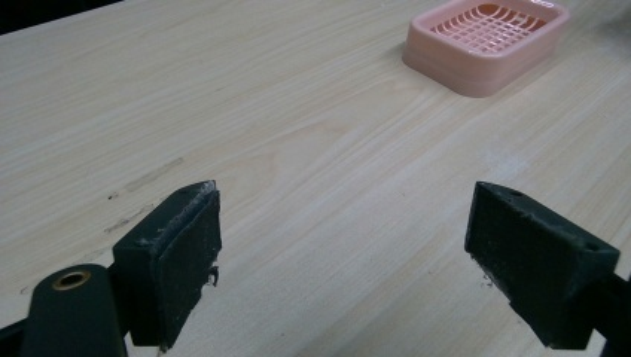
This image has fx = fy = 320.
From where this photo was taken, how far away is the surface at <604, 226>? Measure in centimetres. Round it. The surface at <604, 226> sits about 18 centimetres away.
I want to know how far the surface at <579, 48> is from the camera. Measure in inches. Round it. Estimated at 11 inches.
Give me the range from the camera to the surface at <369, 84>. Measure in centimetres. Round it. 27 centimetres or so.
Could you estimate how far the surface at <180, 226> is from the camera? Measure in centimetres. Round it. Approximately 7 centimetres.
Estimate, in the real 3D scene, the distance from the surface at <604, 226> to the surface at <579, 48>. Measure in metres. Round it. It comes to 0.20 metres.
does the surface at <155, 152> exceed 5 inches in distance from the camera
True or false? true
